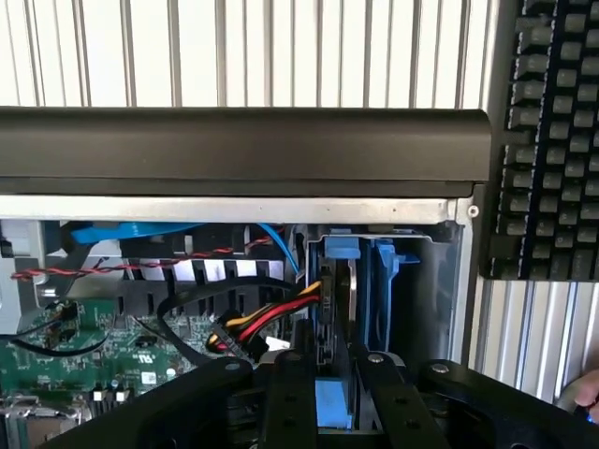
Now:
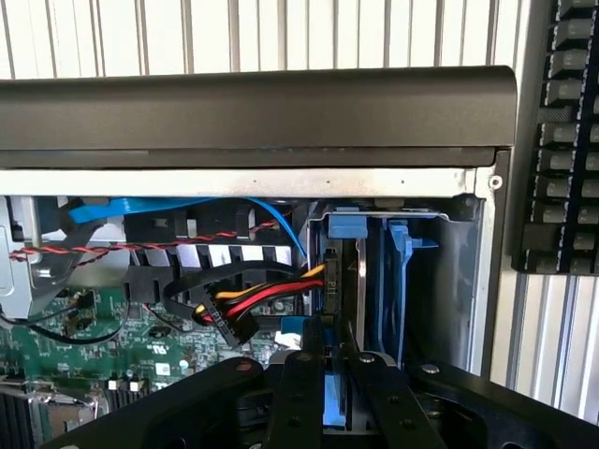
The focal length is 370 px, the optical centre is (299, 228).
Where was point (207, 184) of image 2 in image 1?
[216, 211]
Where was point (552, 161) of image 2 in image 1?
[515, 179]
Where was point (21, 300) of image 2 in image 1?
[10, 316]
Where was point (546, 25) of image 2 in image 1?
[508, 57]
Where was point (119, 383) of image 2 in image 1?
[104, 393]
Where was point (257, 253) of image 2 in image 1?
[251, 268]
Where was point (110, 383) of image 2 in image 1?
[96, 394]
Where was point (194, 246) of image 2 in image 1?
[189, 261]
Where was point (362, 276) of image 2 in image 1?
[353, 289]
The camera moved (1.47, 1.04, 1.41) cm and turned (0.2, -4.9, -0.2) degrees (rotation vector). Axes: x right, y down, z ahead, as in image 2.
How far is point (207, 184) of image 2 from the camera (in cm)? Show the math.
Match in image 1: (216, 211)
Lens distortion: small
With the camera's turn undone = (216, 211) rotated by (-0.2, 4.9, 0.2) degrees = (249, 212)
Shift in x = 249 - 207 = 42 px
Pixels from centre = 249 - 299 = -50 px
Depth = (focal length * move right - pixels from centre * move ahead) / shift = (370 * 1.47 - (-50) * 1.41) / 42 = (543.9 - (-70.5)) / 42 = 614.4 / 42 = 14.6 cm
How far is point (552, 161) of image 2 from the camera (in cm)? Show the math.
Match in image 1: (515, 179)
Lens distortion: small
With the camera's turn undone = (515, 179) rotated by (-0.2, 4.9, 0.2) degrees = (560, 178)
Shift in y = 178 - 161 = 17 px
Pixels from centre = 178 - 228 = -50 px
Depth = (focal length * move down - pixels from centre * move ahead) / shift = (370 * 1.04 - (-50) * 1.41) / 17 = (384.8 - (-70.5)) / 17 = 455.3 / 17 = 26.8 cm
